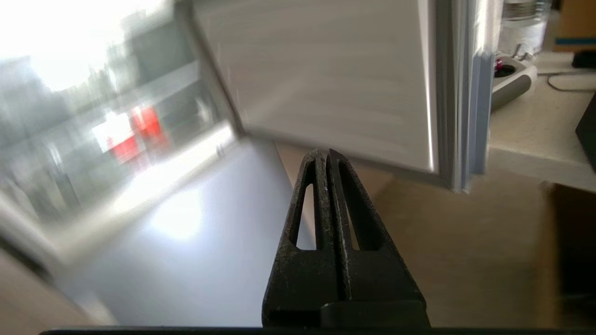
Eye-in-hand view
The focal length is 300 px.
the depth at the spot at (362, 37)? The spot at (362, 37) is at a depth of 0.407m.
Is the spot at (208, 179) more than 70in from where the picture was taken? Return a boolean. false
